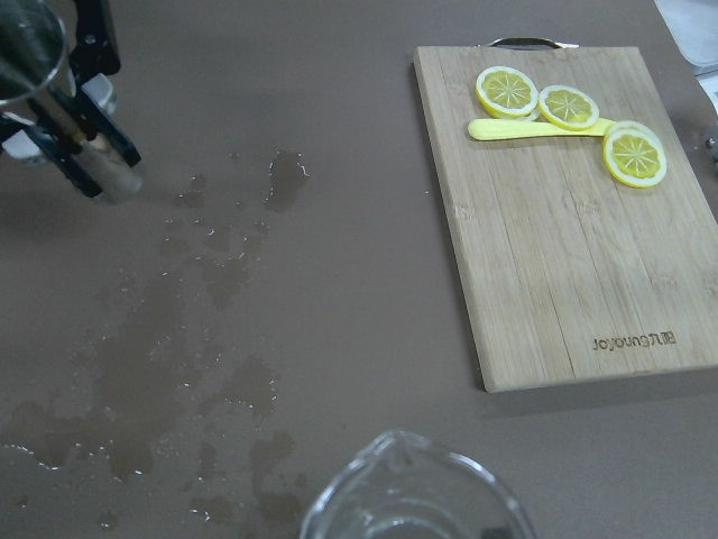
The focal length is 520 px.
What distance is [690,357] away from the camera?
397 mm

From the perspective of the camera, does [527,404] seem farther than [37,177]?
No

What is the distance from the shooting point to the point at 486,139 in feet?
1.496

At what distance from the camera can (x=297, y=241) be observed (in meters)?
0.418

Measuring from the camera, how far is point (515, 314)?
395mm

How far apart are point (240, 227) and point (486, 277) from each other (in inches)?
7.84

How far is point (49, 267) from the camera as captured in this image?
1.259 ft

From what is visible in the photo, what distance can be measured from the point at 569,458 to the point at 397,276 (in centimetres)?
18.2

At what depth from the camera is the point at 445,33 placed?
0.538 metres

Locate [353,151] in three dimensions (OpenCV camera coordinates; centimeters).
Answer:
(-0.6, -10.4, 46.2)

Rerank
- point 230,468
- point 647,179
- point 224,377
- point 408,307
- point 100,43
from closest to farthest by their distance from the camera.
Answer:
point 100,43
point 230,468
point 224,377
point 408,307
point 647,179

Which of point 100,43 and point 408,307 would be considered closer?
point 100,43

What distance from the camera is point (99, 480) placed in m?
0.331

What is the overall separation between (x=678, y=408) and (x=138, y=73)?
1.745 ft

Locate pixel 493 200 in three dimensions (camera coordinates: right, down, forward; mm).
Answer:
(111, -57, 436)

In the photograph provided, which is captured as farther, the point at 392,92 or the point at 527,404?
the point at 392,92

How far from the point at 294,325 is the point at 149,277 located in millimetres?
115

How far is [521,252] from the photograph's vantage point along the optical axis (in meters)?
0.418

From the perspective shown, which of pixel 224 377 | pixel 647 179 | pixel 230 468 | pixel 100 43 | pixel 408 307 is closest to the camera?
pixel 100 43

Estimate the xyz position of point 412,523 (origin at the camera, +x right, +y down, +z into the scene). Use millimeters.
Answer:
(33, 164, 332)

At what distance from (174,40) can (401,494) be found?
17.37 inches

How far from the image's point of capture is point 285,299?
1.300ft

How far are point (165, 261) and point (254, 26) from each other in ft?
0.857
